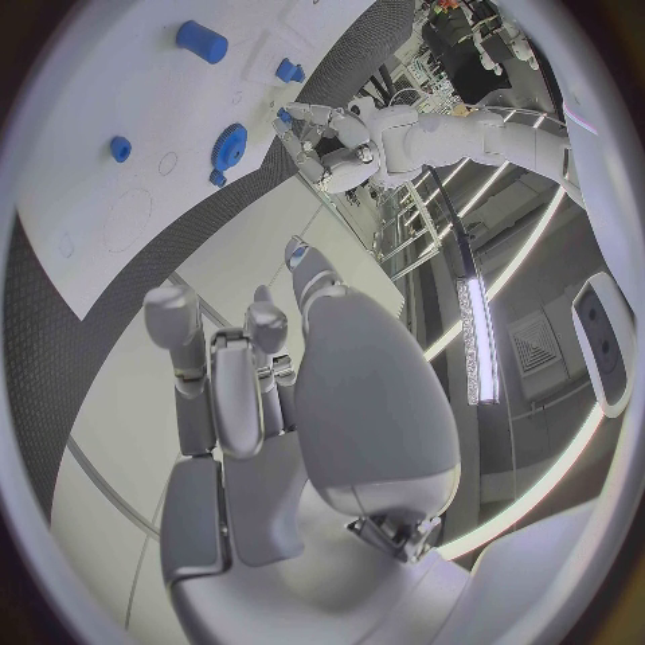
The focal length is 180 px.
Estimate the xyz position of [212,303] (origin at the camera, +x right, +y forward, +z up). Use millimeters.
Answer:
(-631, 994, 93)

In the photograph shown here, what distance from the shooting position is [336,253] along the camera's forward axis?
1.160 metres

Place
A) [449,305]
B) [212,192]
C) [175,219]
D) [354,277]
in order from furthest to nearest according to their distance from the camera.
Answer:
1. [449,305]
2. [354,277]
3. [212,192]
4. [175,219]

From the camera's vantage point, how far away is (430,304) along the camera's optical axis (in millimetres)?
2261

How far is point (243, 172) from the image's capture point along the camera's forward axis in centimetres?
30.4

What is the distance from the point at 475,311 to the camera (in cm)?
50.1

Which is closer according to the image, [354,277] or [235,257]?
[235,257]

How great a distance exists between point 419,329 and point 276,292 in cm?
205.8

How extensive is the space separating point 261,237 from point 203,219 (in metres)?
0.788

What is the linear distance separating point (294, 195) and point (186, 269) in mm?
770

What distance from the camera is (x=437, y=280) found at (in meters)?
2.277

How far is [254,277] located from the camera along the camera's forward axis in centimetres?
105.2

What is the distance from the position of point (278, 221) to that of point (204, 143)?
0.957 metres

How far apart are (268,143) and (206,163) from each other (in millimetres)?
166

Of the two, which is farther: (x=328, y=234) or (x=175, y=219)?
(x=328, y=234)

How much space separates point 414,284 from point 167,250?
296.2 centimetres

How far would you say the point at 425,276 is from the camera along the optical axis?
246.8cm

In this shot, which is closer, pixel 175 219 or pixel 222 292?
pixel 175 219

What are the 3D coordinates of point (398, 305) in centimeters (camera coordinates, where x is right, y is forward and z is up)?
(65.4, 136.2, 10.6)

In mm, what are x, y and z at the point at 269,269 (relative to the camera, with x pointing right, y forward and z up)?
(-291, 1073, 260)

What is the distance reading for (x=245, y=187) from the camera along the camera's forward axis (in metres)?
0.365

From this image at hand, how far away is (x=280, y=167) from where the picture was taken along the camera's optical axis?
1.535 feet

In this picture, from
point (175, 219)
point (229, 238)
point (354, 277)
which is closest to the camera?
point (175, 219)
